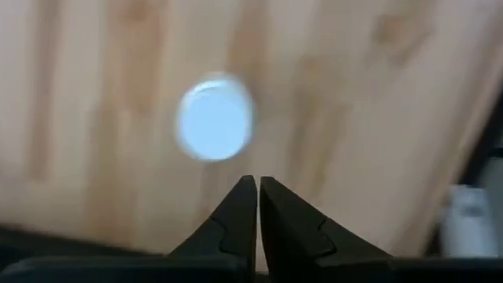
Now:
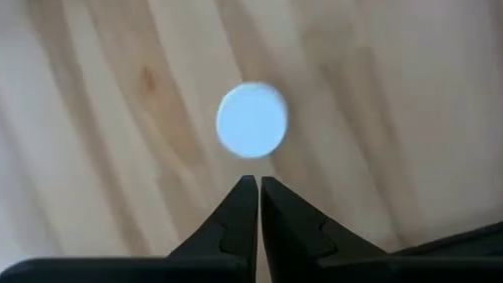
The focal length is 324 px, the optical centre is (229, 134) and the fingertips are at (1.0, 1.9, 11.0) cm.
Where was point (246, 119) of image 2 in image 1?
[211, 119]
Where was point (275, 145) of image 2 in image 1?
[225, 156]
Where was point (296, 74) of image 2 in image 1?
[276, 90]
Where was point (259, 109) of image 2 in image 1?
[228, 115]
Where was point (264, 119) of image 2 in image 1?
[228, 129]
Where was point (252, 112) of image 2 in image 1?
[220, 116]
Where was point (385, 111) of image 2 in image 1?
[327, 163]
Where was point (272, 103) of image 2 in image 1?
[241, 112]
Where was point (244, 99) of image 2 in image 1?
[219, 99]
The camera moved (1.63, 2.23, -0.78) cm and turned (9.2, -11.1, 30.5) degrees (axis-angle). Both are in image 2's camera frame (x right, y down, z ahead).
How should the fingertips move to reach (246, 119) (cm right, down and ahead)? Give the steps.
Same point in image 1: (211, 119)
Lens distortion: small
With the camera's turn undone = (211, 119) rotated by (-9.2, 11.1, -30.5) degrees = (280, 164)
Parallax in y = 164 − 119 = 45 px
Pixels from centre = 164 − 134 = 30 px
Depth = (focal length × move down − pixels from centre × move ahead) ÷ parallax = (324 × 2.23 − 30 × (-0.78)) ÷ 45 = (722.52 − (-23.4)) ÷ 45 = 745.92 ÷ 45 = 16.6 cm
Right of the camera = (x − centre x) × depth ÷ focal length = (246 − 229) × 16.6 ÷ 324 = 0.9 cm
Down from the camera = (y − centre y) × depth ÷ focal length = (119 − 134) × 16.6 ÷ 324 = -0.8 cm
Offset = (right, down, depth) − fingertips = (0.9, -0.8, 16.6) − (1.0, 1.9, 11.0) = (-0.1, -2.7, 5.6) cm
Between the fingers? no
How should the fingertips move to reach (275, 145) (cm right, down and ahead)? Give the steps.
Same point in image 1: (225, 156)
Lens distortion: small
With the camera's turn undone = (225, 156) rotated by (-9.2, 11.1, -30.5) degrees = (313, 190)
Parallax in y = 190 − 145 = 45 px
Pixels from centre = 190 − 134 = 56 px
Depth = (focal length × move down − pixels from centre × move ahead) ÷ parallax = (324 × 2.23 − 56 × (-0.78)) ÷ 45 = (722.52 − (-43.68)) ÷ 45 = 766.2 ÷ 45 = 17.0 cm
Right of the camera = (x − centre x) × depth ÷ focal length = (275 − 229) × 17.0 ÷ 324 = 2.4 cm
Down from the camera = (y − centre y) × depth ÷ focal length = (145 − 134) × 17.0 ÷ 324 = 0.6 cm
Offset = (right, down, depth) − fingertips = (2.4, 0.6, 17.0) − (1.0, 1.9, 11.0) = (1.4, -1.3, 6.0) cm
Between the fingers? no
